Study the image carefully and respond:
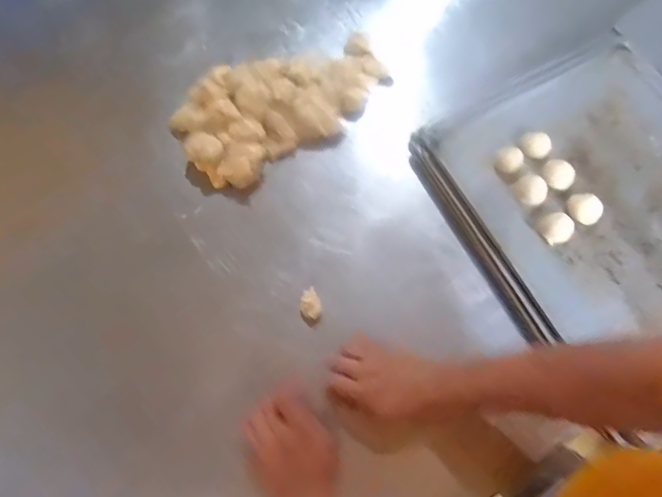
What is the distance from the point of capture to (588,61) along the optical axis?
67.6 centimetres

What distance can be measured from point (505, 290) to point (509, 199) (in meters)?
0.119

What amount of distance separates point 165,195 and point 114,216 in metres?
0.082

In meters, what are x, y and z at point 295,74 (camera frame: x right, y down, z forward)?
(-0.050, -0.249, 0.664)

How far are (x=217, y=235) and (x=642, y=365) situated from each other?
531 millimetres

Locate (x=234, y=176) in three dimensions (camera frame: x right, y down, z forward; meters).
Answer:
(-0.135, -0.101, 0.651)

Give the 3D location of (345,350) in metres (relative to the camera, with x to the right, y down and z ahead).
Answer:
(0.017, 0.121, 0.550)

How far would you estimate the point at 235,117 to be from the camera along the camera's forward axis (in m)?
0.651

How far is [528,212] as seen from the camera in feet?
1.943

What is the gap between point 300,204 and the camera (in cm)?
67.9

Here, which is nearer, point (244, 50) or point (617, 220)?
point (617, 220)

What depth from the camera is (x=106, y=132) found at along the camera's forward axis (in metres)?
0.683

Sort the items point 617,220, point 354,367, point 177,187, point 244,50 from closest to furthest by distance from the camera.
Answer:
1. point 354,367
2. point 617,220
3. point 177,187
4. point 244,50

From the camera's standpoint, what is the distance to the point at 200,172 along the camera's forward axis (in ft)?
2.218

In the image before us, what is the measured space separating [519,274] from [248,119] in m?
0.421

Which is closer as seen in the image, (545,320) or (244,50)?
(545,320)

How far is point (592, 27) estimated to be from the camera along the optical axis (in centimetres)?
69.4

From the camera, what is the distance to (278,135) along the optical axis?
2.203 ft

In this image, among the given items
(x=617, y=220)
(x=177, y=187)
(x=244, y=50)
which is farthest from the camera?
(x=244, y=50)

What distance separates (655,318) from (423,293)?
0.910 feet

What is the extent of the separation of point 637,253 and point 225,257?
54.8 centimetres

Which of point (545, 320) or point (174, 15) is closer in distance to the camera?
point (545, 320)

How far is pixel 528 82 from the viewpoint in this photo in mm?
694
